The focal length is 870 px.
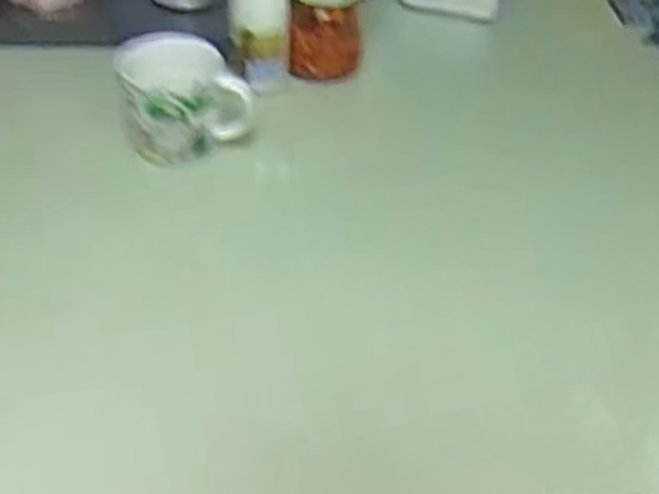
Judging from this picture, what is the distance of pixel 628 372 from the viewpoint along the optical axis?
0.563m

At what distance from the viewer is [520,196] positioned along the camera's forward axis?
2.380 ft

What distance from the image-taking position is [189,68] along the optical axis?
25.92 inches

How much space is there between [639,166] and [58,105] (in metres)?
0.510

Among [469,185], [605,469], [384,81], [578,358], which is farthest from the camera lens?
[384,81]

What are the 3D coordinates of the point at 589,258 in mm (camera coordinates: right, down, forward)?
(188, 8, 635)

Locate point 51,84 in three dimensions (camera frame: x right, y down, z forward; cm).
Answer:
(-25.5, -14.9, 78.8)

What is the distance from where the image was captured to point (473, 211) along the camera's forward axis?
2.351ft

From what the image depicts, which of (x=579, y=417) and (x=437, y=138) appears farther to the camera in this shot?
(x=437, y=138)

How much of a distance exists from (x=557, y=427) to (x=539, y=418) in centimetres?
1.1

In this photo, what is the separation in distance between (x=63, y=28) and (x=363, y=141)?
33.2 centimetres

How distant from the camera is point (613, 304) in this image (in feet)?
1.972

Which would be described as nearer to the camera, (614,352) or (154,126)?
(614,352)

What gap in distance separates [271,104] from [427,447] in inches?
15.81

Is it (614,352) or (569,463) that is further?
(614,352)

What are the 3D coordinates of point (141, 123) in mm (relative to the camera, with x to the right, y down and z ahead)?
(-147, -97, 675)

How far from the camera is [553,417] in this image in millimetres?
538

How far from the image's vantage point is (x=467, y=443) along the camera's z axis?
533 mm

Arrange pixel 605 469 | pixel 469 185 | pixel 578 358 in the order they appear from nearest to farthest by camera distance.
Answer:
pixel 605 469, pixel 578 358, pixel 469 185

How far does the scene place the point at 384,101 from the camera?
85.1 cm

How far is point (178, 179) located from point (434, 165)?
23.4cm

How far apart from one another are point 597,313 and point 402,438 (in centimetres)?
16.3

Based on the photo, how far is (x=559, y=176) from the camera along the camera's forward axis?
0.748m
